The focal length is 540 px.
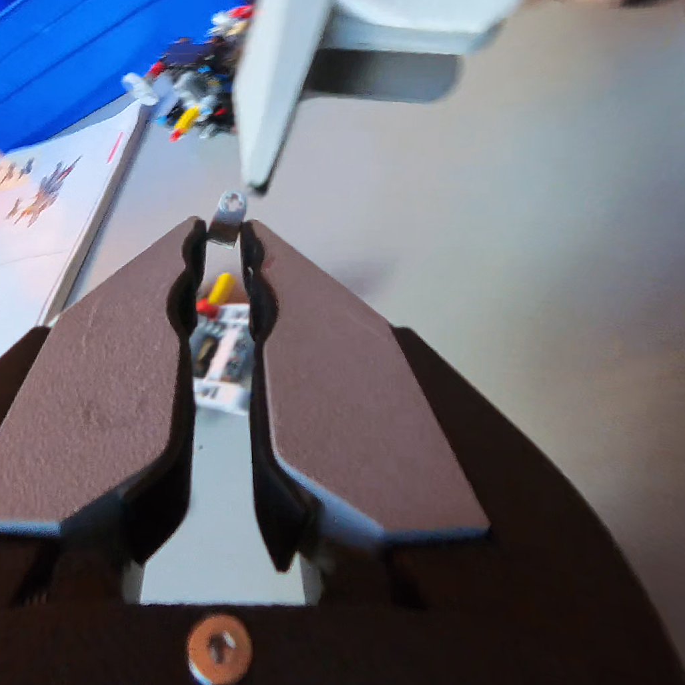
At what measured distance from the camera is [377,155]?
0.25 m

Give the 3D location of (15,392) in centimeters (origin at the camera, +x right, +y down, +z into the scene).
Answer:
(-5.0, 0.8, 7.5)

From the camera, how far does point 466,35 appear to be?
134 mm

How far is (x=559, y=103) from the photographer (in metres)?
0.22

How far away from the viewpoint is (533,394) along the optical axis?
177 mm

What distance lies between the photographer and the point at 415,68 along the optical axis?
0.16m

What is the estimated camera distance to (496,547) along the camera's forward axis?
7.1 centimetres

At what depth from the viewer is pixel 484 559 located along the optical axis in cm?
7.0

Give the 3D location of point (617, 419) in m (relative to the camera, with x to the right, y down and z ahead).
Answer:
(0.069, 0.018, 0.166)

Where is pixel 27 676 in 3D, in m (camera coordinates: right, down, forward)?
(-0.028, 0.030, 0.047)

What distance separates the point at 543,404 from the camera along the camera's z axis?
17.4 centimetres

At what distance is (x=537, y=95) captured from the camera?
22.6 cm
